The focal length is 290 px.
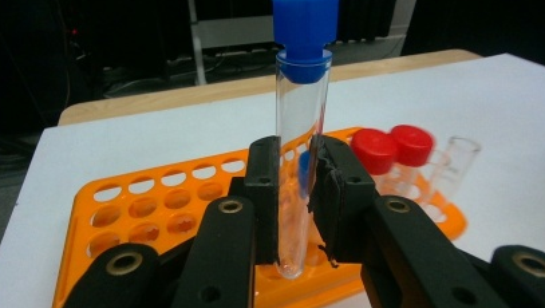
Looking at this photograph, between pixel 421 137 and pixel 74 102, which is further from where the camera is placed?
pixel 74 102

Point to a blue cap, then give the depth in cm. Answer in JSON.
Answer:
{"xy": [305, 26], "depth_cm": 6.2}

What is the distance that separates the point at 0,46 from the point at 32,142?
400mm

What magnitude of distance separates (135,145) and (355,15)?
2.424m

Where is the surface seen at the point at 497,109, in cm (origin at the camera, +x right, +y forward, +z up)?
(31.6, 40.8, 6.3)

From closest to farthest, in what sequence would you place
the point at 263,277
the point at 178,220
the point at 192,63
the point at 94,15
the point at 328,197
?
1. the point at 328,197
2. the point at 263,277
3. the point at 178,220
4. the point at 94,15
5. the point at 192,63

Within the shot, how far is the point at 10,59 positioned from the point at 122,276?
139.5 cm

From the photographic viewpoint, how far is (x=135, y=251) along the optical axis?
62mm

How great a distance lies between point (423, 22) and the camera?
136.4 cm

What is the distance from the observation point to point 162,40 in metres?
1.490

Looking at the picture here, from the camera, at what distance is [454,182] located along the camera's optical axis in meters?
0.178

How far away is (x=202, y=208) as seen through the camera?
19.4 centimetres

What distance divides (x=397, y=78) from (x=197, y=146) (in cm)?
34.9

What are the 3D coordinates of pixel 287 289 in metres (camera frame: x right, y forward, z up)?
(0.008, 0.154, -0.072)

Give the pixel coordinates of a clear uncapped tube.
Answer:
[458,154]

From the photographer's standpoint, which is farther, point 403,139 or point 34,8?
point 34,8

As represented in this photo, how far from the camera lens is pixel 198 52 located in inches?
63.91

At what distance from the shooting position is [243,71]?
1.992 meters

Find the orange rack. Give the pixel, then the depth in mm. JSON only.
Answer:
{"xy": [151, 212], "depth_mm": 197}

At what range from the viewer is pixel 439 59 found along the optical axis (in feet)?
1.994
